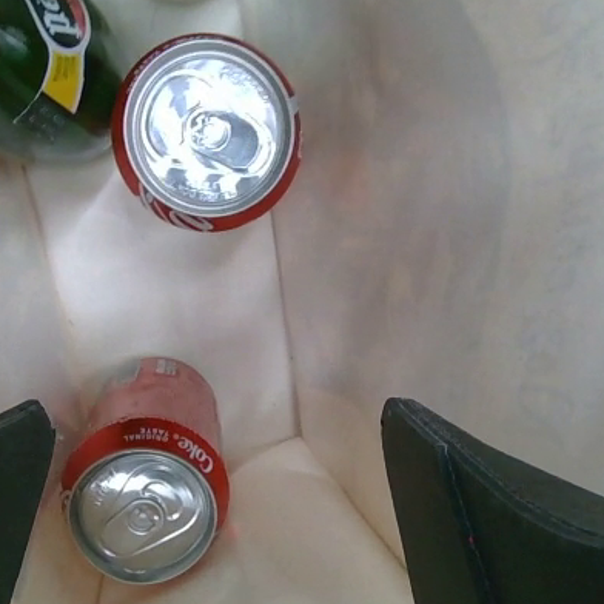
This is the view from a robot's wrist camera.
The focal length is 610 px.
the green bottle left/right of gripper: left
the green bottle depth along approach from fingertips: 8 centimetres
